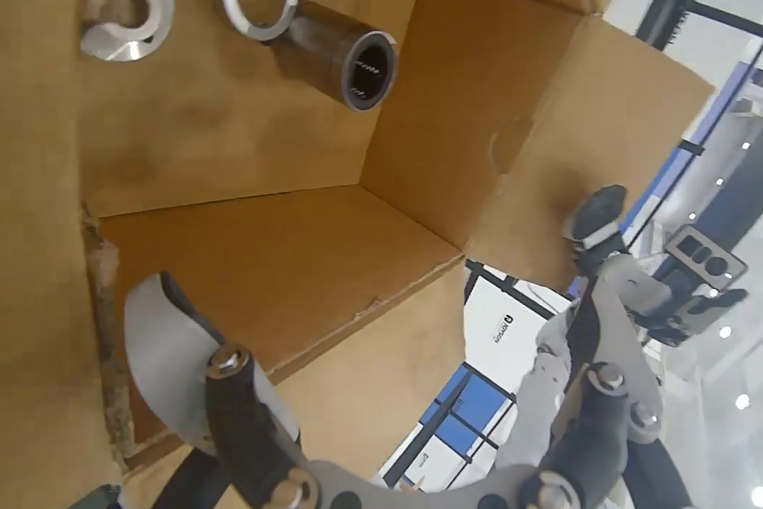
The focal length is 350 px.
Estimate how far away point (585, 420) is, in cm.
7.1
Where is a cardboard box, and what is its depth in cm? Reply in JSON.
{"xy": [303, 219], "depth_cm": 29.2}
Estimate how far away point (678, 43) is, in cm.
214.3
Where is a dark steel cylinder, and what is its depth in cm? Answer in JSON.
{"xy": [326, 49], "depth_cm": 21.2}
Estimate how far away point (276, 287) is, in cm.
21.9
